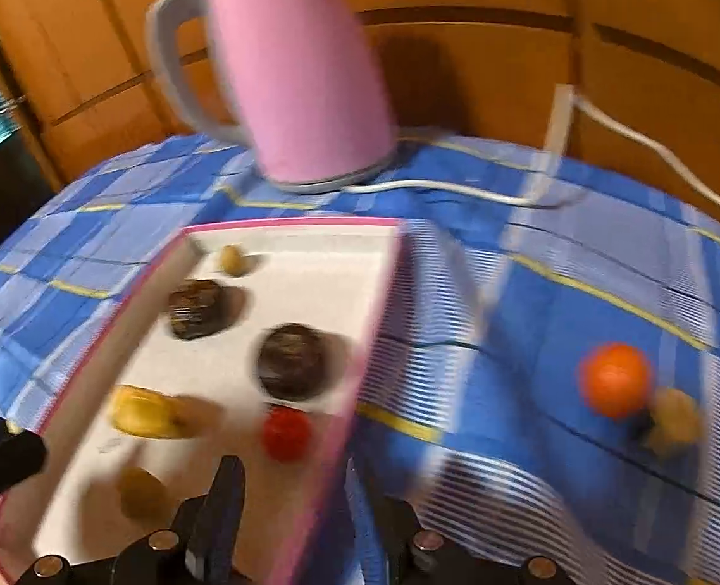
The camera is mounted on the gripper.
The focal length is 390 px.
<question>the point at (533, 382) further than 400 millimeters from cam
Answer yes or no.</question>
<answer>No</answer>
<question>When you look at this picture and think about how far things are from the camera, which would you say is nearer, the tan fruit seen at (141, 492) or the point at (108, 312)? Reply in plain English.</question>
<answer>Pretty sure it's the tan fruit seen at (141, 492).</answer>
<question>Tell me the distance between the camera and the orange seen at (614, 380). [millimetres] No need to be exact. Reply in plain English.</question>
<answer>It's 157 millimeters away.</answer>
